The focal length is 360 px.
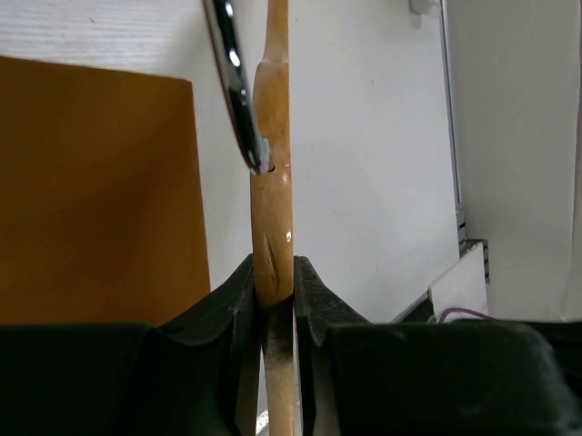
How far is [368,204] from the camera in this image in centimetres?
43.0

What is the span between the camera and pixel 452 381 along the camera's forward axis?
3.1 cm

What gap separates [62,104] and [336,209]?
0.268m

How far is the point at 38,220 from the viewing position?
0.632ft

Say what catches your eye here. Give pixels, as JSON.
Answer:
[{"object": "metal hook", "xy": [231, 81]}, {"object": "hanger", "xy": [273, 209]}]

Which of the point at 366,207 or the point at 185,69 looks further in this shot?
the point at 366,207

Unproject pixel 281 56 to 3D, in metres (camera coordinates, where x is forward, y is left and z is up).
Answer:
(0.137, 0.005, 0.064)

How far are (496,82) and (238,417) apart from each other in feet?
2.117

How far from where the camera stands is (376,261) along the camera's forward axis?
44.9 centimetres

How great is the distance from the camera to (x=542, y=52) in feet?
1.689

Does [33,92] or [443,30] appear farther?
[443,30]

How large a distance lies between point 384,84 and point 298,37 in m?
0.142

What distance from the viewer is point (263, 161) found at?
11.6 centimetres

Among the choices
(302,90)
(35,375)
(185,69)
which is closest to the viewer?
(35,375)

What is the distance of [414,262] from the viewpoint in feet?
1.680

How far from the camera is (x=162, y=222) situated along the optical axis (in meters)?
0.243

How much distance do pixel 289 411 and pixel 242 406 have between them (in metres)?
0.074

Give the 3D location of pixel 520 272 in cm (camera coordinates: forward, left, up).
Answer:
(64.0, -41.2, -9.1)
